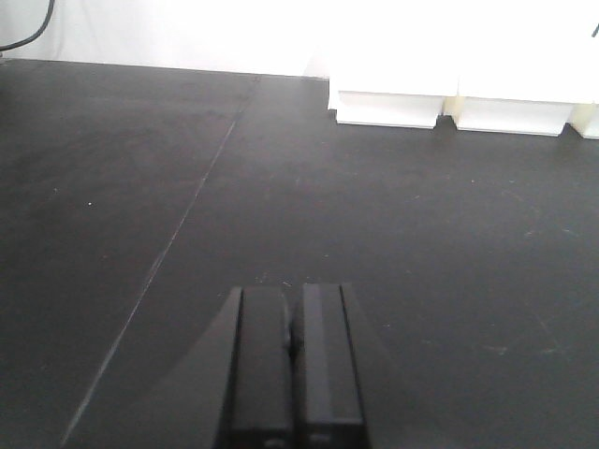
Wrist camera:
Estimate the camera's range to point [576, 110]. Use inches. 23.8in
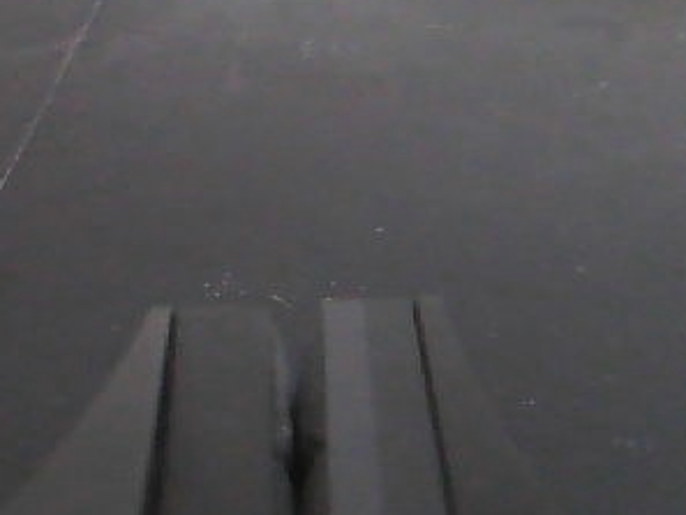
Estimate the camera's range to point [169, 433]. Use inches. 3.8in
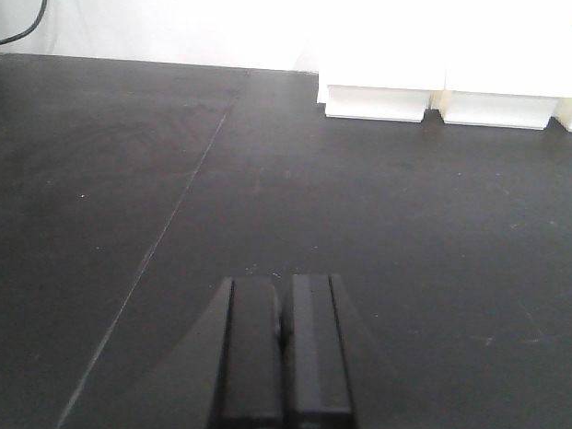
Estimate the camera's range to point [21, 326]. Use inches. 11.6in
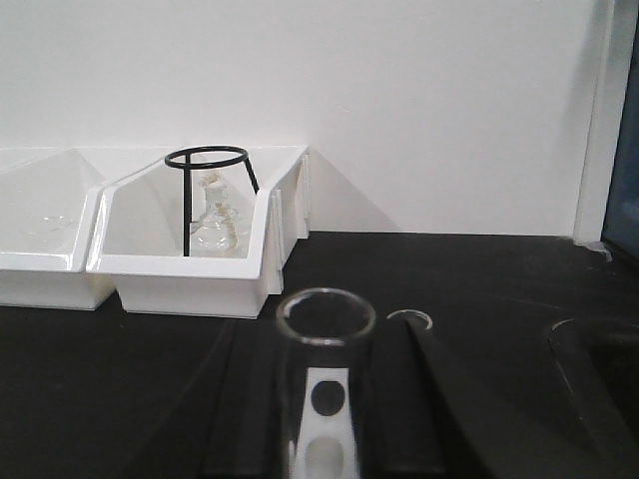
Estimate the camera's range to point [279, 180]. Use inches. 18.0in
